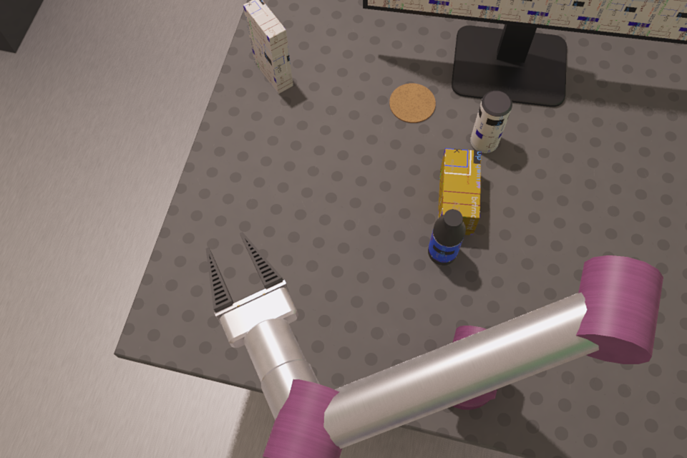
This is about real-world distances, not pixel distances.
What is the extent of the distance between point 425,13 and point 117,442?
137.1 centimetres

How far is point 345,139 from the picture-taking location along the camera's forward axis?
4.420 feet

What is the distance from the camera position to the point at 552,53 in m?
1.410

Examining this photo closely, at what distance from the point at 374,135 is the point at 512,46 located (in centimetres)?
31.6

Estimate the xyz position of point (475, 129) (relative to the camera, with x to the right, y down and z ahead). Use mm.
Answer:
(240, -180, 1288)

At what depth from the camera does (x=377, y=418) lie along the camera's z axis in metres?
0.740

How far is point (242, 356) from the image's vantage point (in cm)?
118.1

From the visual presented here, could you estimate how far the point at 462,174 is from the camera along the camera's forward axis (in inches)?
48.37

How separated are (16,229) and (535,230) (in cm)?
161.4

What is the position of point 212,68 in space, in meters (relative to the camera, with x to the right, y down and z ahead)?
(-0.441, -0.543, 2.398)

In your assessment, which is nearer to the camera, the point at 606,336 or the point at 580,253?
the point at 606,336

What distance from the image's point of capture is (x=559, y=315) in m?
0.718

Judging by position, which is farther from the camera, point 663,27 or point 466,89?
point 466,89

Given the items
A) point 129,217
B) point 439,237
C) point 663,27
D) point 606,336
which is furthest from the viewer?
point 129,217

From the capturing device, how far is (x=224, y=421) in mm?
1928

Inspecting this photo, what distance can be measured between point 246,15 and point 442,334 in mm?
666

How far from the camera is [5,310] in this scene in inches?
81.12
